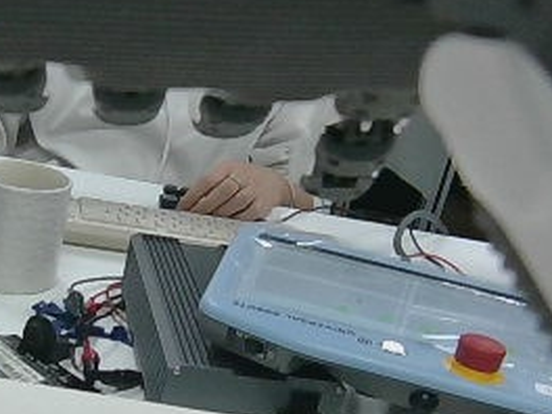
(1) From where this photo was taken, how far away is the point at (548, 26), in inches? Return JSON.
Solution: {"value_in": 2.9}
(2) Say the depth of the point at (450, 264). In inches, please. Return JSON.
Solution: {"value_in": 44.5}
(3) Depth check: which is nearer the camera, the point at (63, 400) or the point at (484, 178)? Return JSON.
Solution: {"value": "point at (484, 178)"}
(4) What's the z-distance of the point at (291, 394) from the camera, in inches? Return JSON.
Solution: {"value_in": 23.8}
